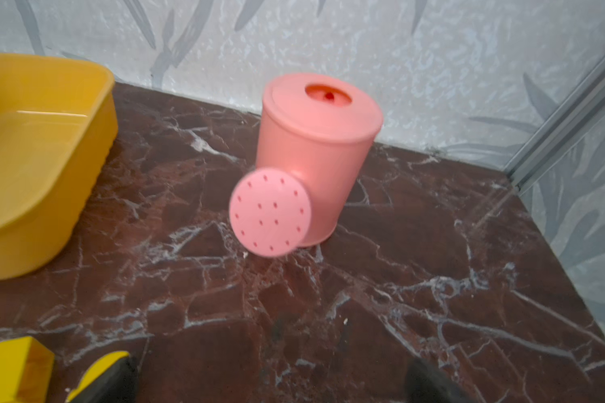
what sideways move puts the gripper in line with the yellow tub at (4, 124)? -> Just about 11.8 in to the left.
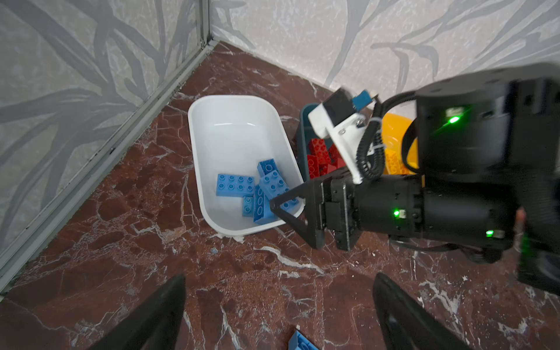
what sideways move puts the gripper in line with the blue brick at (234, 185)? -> Just about 2.8 in to the left.
